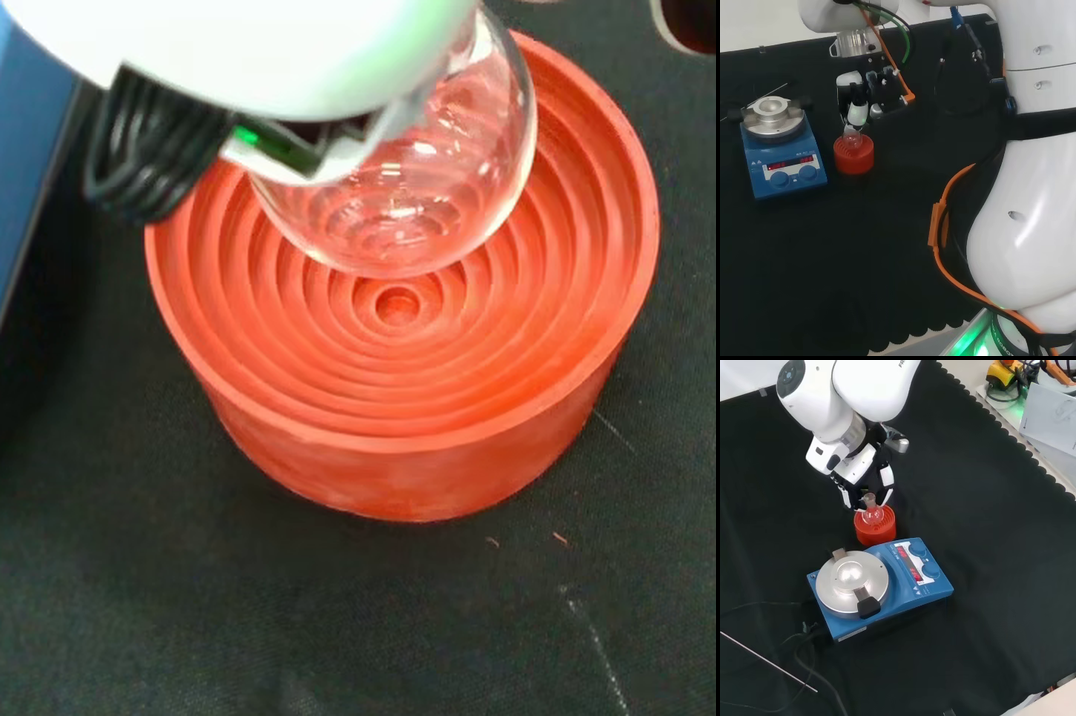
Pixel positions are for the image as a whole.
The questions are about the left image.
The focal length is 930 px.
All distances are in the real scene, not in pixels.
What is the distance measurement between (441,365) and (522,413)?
0.026m

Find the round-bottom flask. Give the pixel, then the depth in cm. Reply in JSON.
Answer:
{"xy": [416, 175], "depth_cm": 14.6}

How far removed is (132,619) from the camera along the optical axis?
0.194 metres

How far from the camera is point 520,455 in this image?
0.577ft

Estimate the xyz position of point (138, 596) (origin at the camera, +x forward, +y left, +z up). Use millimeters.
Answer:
(195, 46, -50)

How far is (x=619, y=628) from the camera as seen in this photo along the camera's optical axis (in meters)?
0.188

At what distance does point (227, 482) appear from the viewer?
204 mm

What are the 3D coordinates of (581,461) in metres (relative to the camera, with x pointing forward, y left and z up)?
(0.202, -0.048, -0.022)

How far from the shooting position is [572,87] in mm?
180

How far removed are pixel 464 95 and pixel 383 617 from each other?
107 millimetres

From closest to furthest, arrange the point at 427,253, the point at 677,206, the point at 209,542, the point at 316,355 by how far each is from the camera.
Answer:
the point at 427,253, the point at 316,355, the point at 209,542, the point at 677,206

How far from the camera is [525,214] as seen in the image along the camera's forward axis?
0.189 m

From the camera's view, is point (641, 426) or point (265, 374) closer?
point (265, 374)

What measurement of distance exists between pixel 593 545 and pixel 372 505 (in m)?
0.047

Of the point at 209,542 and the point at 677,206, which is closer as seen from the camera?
the point at 209,542

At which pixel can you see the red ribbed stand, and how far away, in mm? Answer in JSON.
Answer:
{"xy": [406, 350], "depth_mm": 182}

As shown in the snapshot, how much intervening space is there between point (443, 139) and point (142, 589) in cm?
11.5

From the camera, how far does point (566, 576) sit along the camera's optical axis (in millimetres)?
192

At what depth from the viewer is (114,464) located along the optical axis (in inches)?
8.17
